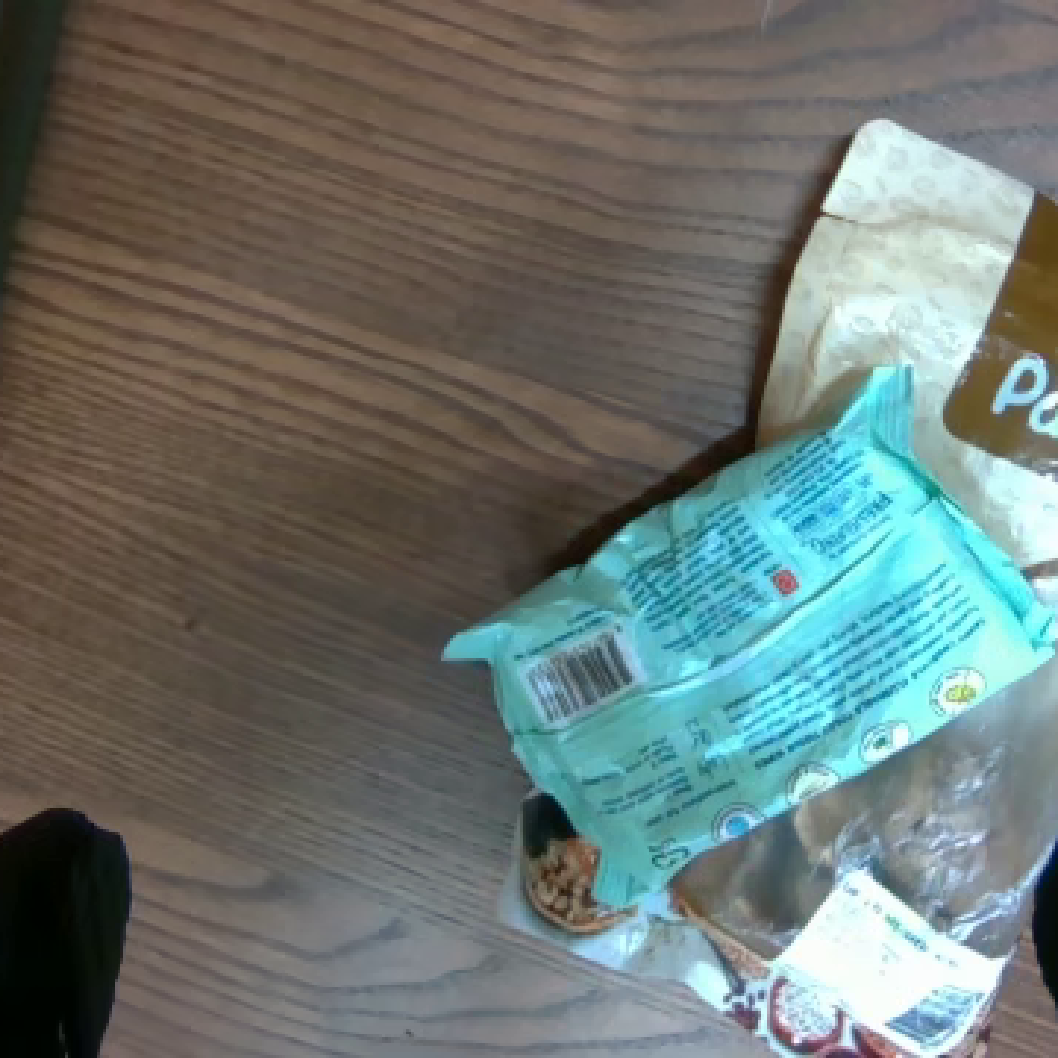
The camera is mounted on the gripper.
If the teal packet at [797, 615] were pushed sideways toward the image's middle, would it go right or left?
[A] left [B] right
A
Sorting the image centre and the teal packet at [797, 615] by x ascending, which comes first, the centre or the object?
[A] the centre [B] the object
A
